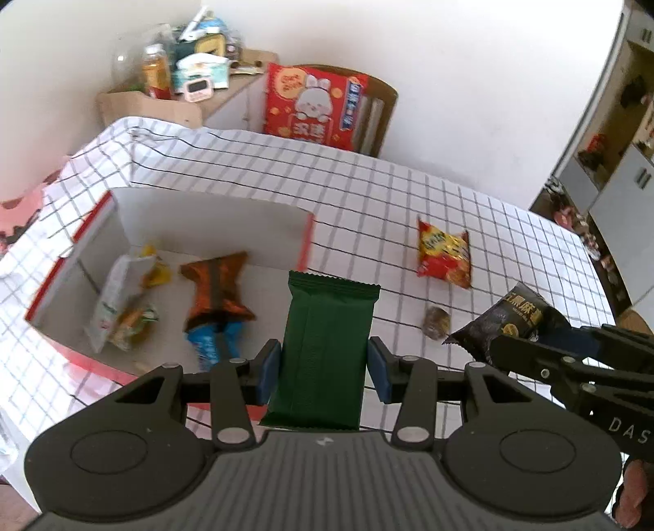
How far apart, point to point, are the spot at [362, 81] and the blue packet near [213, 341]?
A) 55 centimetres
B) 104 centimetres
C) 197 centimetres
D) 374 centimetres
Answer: B)
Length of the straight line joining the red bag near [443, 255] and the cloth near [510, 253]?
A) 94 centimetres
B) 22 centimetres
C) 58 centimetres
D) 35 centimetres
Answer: B)
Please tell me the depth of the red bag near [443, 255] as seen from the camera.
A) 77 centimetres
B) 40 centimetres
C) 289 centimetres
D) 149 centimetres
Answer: B)
